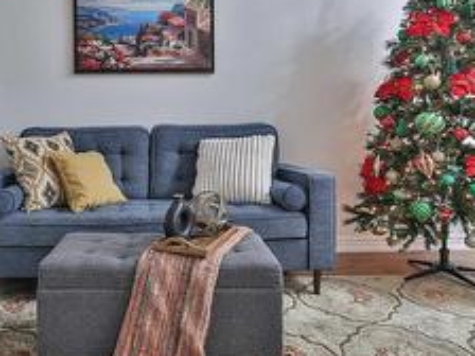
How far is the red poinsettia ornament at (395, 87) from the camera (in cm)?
272.9
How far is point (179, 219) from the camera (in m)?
1.934
